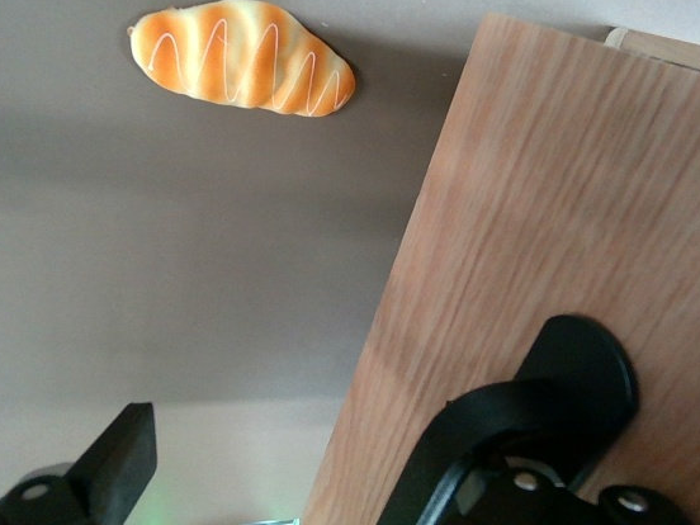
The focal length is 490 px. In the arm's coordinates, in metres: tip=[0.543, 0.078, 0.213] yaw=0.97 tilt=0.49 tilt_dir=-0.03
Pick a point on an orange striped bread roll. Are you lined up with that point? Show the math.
Orange striped bread roll: at (241, 57)
Going straight down, the gripper lands at: (227, 143)
Error right in the image ≈ 0.012 m
Error up in the image ≈ 0.064 m
Image right, in the arm's axes = (cos(yaw), sin(yaw)) = (cos(0.97), sin(0.97)) = (0.565, 0.825)
Image up, in the arm's axes = (-sin(yaw), cos(yaw)) = (-0.825, 0.565)
Move = error right · image right + error up · image up = 0.012 · (0.565, 0.825) + 0.064 · (-0.825, 0.565) = (-0.046, 0.046) m
Target = tip + move = (0.543, 0.078) + (-0.046, 0.046) = (0.497, 0.124) m
Length of the move = √((-0.046)² + 0.046²) = 0.065 m
Lined up (within 0.02 m)? 0.065 ≥ 0.02, so no
